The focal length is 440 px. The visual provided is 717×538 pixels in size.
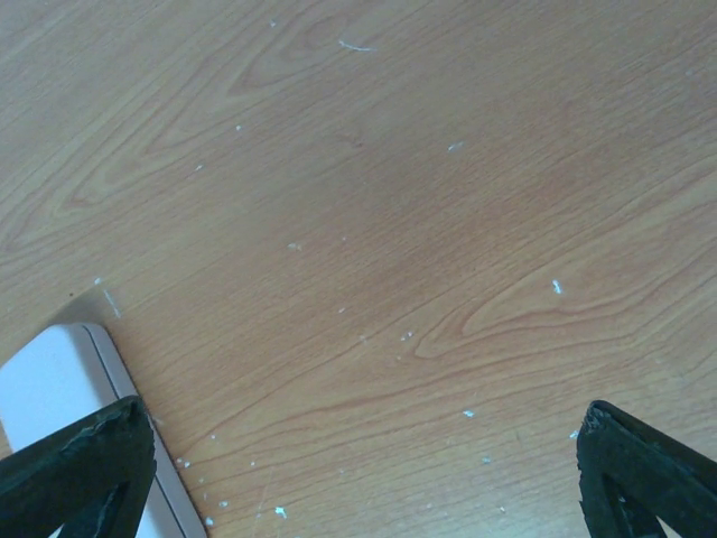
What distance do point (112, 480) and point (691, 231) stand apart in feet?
0.777

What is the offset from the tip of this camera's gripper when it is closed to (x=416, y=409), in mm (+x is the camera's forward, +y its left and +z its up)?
(127, -28, -40)

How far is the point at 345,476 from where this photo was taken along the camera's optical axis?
0.228m

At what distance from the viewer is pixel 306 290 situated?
0.808 ft

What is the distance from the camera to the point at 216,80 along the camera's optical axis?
28.0 cm

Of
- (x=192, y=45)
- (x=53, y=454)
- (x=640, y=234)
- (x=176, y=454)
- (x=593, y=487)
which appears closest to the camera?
(x=53, y=454)

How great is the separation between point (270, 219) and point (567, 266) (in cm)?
16.2

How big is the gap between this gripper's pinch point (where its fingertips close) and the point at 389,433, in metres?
0.140

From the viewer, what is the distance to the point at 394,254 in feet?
0.770

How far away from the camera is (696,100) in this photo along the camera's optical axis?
0.666ft

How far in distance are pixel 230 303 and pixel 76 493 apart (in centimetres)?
18.8

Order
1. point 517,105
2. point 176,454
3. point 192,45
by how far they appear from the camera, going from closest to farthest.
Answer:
point 517,105
point 176,454
point 192,45

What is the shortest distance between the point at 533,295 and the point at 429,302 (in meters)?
0.051

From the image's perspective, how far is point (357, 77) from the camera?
0.253 meters

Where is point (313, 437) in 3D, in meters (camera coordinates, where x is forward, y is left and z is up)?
(0.235, 0.024, -0.092)

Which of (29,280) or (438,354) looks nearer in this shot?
(438,354)

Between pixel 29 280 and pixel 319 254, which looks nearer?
pixel 319 254

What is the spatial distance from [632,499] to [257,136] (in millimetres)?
250

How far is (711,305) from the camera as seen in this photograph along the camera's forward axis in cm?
19.2

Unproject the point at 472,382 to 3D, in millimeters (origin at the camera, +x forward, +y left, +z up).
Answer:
(216, -56, -57)

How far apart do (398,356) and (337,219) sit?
0.082 m

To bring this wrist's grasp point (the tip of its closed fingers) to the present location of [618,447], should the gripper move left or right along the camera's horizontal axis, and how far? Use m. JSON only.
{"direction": "right", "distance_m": 0.048}

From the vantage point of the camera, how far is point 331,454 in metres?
0.232

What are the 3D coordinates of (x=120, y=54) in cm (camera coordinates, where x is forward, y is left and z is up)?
(30.5, 16.7, 14.9)

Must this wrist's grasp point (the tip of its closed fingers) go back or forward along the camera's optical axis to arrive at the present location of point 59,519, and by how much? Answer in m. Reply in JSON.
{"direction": "back", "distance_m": 0.025}

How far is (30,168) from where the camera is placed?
1.037 ft

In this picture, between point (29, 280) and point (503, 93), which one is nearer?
point (503, 93)
